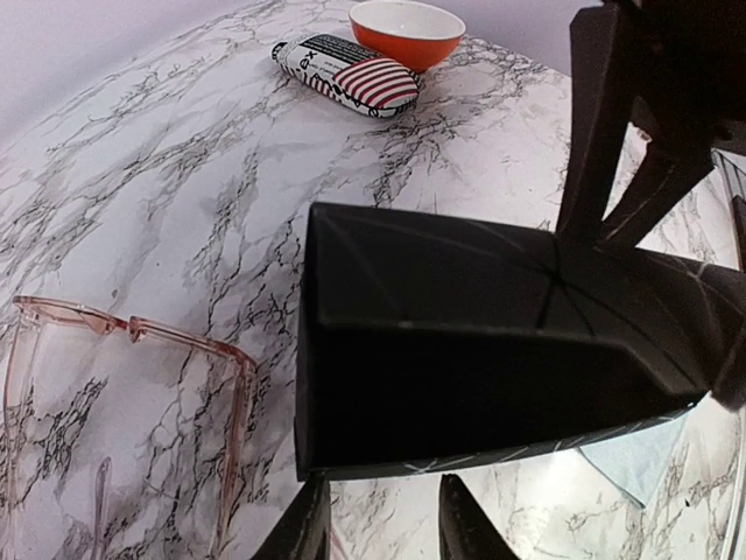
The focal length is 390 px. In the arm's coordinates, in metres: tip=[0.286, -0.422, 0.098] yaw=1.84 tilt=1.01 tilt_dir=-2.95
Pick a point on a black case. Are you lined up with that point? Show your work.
Black case: pixel (561, 323)
Spot straight below the gripper: (362, 502)
Gap right in the picture ≈ 0.017 m
Gap up in the picture ≈ 0.016 m
Picture right, in the arm's axes = (cos(yaw), sin(yaw)) = (cos(1.84), sin(1.84)) = (-0.266, 0.964)
Picture up, in the arm's axes = (-sin(yaw), cos(yaw)) = (-0.964, -0.266)
Move = gap right × picture right + gap up × picture up = 0.017 × (-0.266, 0.964) + 0.016 × (-0.964, -0.266) = (-0.020, 0.012) m
Target = tip + move = (0.286, -0.422) + (-0.020, 0.012) = (0.266, -0.410) m
Length of the move = √((-0.020)² + 0.012²) = 0.023 m
Lined up (within 0.02 m)? 0.023 ≥ 0.02, so no
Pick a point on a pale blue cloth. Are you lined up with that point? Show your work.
Pale blue cloth: pixel (633, 461)
Spot straight below the gripper: (362, 502)
Gap right in the picture ≈ 0.155 m
Gap up in the picture ≈ 0.007 m
Picture right, in the arm's axes = (cos(yaw), sin(yaw)) = (cos(1.84), sin(1.84)) = (-0.266, 0.964)
Picture up, in the arm's axes = (-sin(yaw), cos(yaw)) = (-0.964, -0.266)
Move = gap right × picture right + gap up × picture up = 0.155 × (-0.266, 0.964) + 0.007 × (-0.964, -0.266) = (-0.048, 0.148) m
Target = tip + move = (0.286, -0.422) + (-0.048, 0.148) = (0.238, -0.274) m
Length of the move = √((-0.048)² + 0.148²) = 0.156 m
Lined up (within 0.02 m)? 0.156 ≥ 0.02, so no
